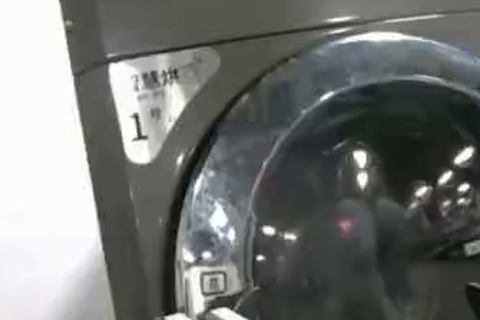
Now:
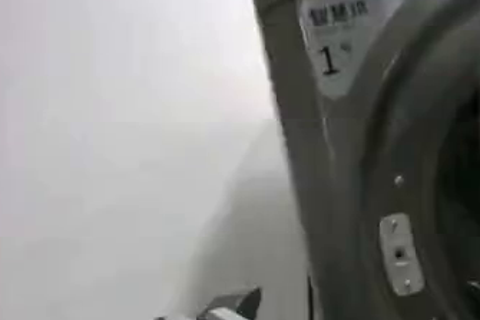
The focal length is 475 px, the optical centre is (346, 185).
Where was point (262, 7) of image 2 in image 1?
[76, 72]
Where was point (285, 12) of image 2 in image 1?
[97, 78]
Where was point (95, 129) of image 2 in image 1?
out of view
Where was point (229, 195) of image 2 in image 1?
[96, 245]
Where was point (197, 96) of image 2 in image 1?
[64, 142]
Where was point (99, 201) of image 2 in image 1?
out of view
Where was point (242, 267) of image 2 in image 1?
out of view
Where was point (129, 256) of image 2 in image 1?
out of view
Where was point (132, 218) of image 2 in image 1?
out of view
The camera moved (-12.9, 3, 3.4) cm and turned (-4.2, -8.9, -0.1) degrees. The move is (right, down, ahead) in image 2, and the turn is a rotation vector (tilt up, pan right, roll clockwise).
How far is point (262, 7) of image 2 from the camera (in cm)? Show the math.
Match in image 1: (76, 72)
Lens distortion: small
With the camera's turn undone = (76, 72) rotated by (4.2, 8.9, 0.1) degrees = (162, 44)
Disparity in x = 162 - 262 = -100 px
Pixels from centre = 162 - 346 = -184 px
Depth = (focal length * move right - pixels from centre * move ahead) / disparity = (475 * (-12.9) - (-184) * 3.4) / (-100) = (-6127.5 - (-625.6)) / (-100) = -5501.9 / (-100) = 55.0 cm
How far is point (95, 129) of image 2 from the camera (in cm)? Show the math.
Match in image 1: out of view, so can't triangulate
Estimated depth ≈ 120.0 cm
